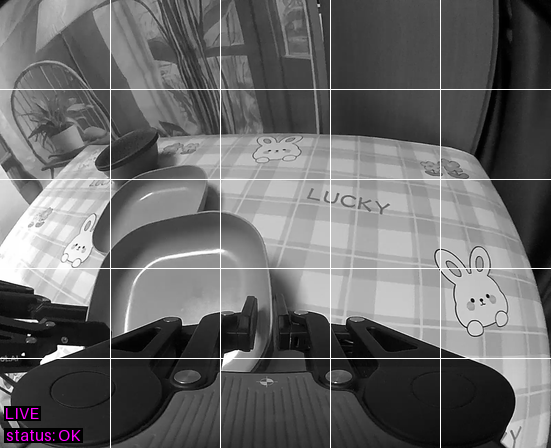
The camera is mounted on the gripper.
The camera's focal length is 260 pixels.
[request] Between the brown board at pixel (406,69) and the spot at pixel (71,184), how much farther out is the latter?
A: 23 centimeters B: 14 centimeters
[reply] B
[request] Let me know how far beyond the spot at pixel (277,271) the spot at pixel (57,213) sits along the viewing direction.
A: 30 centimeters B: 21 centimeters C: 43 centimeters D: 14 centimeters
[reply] D
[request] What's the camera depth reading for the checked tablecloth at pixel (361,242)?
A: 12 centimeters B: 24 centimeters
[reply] B
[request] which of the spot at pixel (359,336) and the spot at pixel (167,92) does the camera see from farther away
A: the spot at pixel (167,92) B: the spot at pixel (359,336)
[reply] A
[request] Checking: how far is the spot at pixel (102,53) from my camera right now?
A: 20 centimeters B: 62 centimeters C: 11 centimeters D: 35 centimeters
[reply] D
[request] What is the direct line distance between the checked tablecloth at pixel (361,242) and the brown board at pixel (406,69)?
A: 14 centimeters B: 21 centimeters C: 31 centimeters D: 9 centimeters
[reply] C
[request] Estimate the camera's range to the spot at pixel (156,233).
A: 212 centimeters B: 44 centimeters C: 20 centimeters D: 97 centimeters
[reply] C
